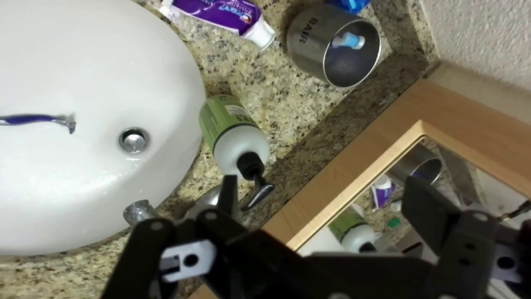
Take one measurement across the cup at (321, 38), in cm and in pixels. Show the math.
Physical span ≈ 11.9 cm
Edges: (289, 23), (376, 65)
Apparent span = √((376 - 289)² + (65 - 23)²) = 97 px
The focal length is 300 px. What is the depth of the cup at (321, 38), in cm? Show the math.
Depth = focal length × physical span / apparent span = 300 × 11.9 / 97 = 36.8 cm
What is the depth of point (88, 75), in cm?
43.6
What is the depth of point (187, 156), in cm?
47.9
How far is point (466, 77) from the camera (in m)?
0.408
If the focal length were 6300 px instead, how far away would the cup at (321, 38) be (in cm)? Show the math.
Depth = focal length × physical span / apparent span = 6300 × 11.9 / 97 = 772.9 cm
